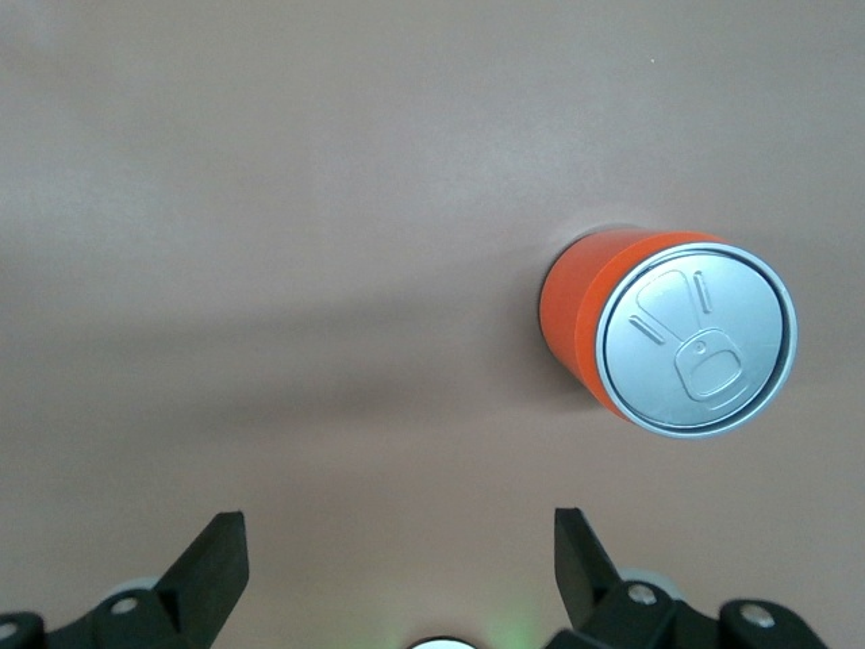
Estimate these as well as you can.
(1) Find: distance between gripper tips and the orange can at (668, 331). Report lengths in centimeters. Round it.
Solution: 33 centimeters
